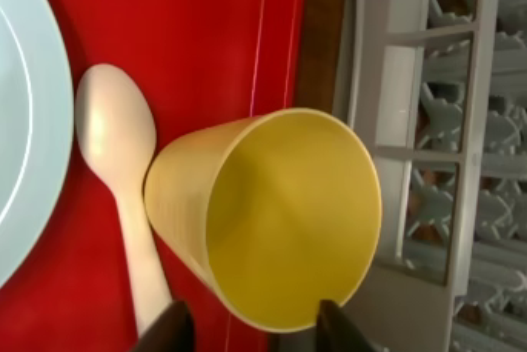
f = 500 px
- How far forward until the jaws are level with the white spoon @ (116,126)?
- roughly 12.1 centimeters
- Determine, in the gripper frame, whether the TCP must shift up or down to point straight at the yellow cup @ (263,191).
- down
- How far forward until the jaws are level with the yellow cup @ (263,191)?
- roughly 13.0 centimeters
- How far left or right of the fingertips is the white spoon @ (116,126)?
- left 5.9 centimeters
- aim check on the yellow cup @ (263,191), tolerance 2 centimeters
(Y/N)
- N
